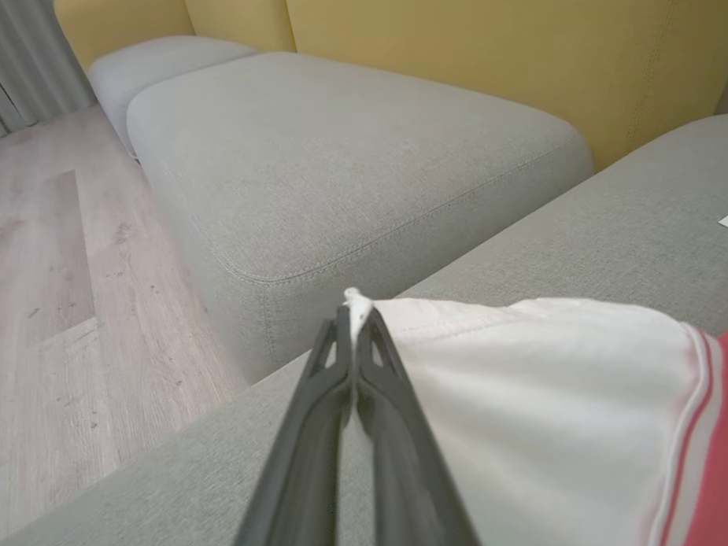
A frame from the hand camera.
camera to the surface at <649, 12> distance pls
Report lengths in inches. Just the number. 19.8
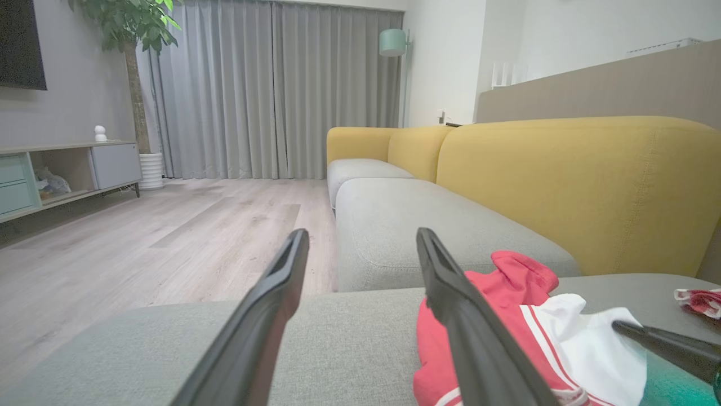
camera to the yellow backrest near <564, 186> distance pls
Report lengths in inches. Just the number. 30.2
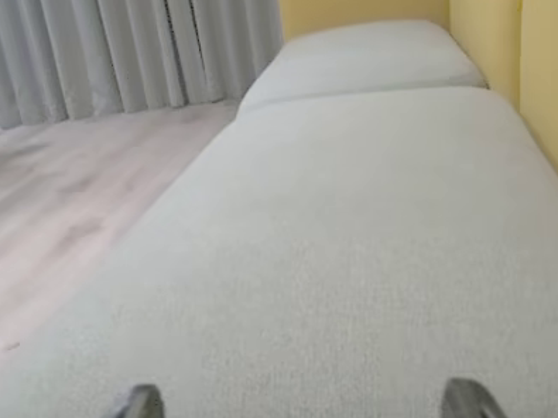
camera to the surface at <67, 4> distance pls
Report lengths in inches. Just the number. 140.2
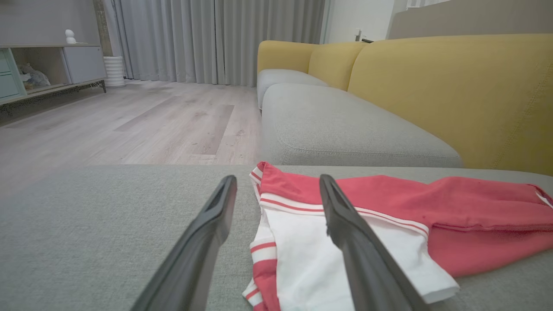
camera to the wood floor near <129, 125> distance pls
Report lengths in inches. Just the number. 58.4
